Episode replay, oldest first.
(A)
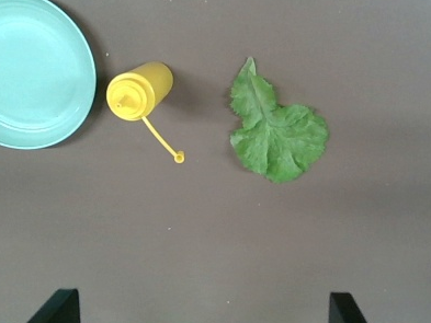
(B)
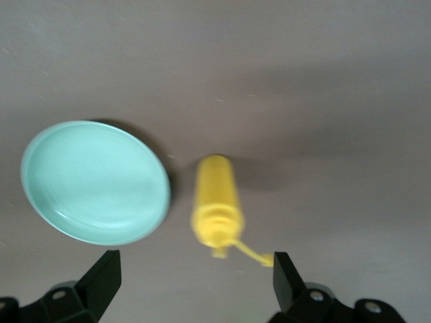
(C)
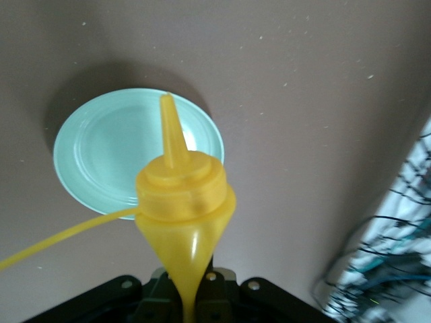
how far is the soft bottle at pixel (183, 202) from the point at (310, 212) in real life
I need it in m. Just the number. 0.466
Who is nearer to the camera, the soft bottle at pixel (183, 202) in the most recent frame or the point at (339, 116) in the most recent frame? soft bottle at pixel (183, 202) in the most recent frame
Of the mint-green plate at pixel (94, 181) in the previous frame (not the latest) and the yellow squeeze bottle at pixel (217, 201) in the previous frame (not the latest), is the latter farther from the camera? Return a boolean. false
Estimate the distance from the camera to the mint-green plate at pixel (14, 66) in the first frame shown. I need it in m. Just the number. 0.547
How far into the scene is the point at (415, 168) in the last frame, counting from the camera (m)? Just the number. 0.471
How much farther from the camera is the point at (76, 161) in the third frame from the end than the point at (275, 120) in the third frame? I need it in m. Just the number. 0.230
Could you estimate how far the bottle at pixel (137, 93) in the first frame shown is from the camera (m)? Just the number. 0.401
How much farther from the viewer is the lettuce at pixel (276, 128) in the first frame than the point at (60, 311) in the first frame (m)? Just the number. 0.414
